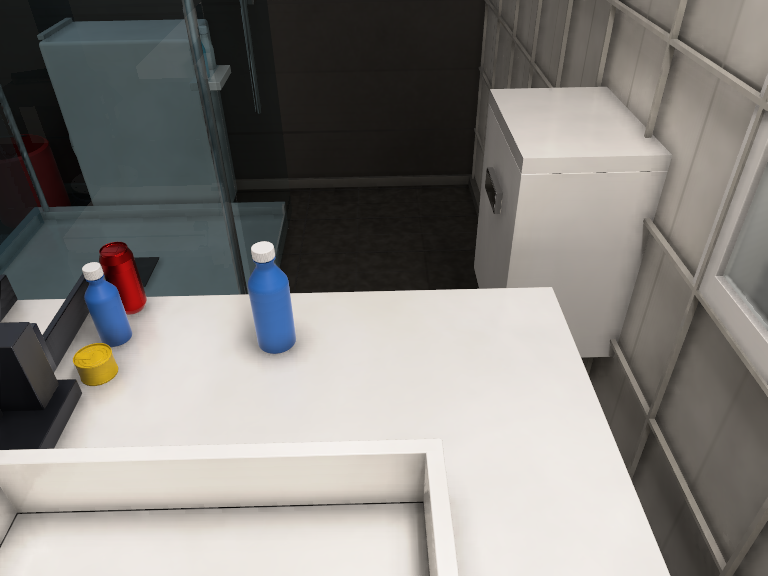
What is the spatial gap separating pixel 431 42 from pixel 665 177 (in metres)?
1.964

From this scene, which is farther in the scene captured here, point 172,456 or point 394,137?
point 394,137

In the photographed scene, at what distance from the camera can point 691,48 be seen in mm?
967

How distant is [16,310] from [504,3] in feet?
6.778

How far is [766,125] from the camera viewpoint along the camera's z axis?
2.550 ft

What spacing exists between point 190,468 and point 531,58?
5.525 feet

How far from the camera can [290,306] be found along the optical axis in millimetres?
913

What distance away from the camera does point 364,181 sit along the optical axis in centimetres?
317.9

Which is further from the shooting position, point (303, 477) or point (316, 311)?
point (316, 311)

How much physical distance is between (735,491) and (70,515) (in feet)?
2.964

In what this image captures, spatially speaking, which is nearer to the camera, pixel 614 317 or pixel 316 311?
pixel 316 311

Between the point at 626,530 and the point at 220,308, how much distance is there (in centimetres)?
69.6

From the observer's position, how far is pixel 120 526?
70.0cm

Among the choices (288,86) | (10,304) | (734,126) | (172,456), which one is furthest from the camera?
(288,86)

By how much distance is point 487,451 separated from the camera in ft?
2.583

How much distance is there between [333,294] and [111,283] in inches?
14.25

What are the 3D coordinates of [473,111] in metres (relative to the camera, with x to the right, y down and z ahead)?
(0.441, -0.870, 2.986)

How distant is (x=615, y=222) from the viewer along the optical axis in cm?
113.5

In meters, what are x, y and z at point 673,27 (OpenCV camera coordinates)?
(0.479, -0.431, 1.003)

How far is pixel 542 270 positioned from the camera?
1198mm

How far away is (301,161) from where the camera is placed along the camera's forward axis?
3.125 metres

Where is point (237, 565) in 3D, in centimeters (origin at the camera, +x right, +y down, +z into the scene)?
(-16.0, 30.2, 66.0)

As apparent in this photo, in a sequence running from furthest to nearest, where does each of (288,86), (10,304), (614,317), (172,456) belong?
1. (288,86)
2. (614,317)
3. (10,304)
4. (172,456)
